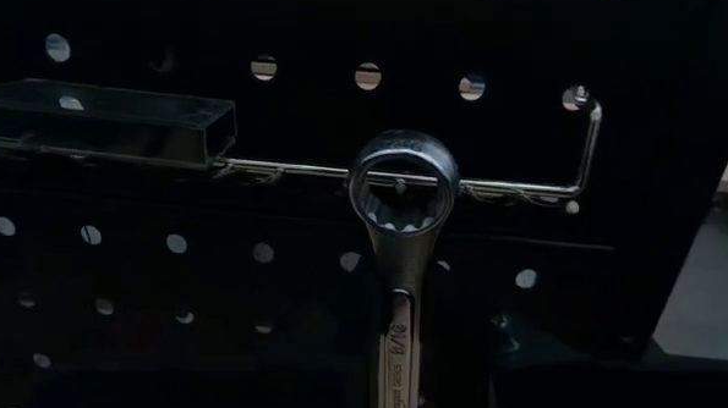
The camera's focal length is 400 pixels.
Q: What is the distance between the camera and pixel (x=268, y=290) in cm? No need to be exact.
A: 15
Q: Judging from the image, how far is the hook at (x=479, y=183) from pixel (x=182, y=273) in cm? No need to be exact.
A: 11
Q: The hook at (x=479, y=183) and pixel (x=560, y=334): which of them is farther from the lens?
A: pixel (x=560, y=334)
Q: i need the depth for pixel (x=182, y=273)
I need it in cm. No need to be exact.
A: 15
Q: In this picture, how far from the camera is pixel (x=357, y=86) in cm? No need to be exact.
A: 12
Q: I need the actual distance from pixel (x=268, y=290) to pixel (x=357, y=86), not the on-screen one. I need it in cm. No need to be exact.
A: 8
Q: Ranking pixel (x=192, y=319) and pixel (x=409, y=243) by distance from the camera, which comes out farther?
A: pixel (x=192, y=319)
